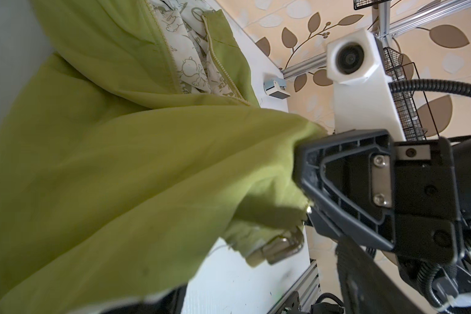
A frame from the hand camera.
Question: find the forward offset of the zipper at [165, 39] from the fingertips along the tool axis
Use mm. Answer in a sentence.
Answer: In the pointing direction, the distance still to close between the jaws and the zipper at [165, 39] is 243 millimetres.

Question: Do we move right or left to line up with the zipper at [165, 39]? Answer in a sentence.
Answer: To bring the tool in line with the zipper at [165, 39], nudge it left.

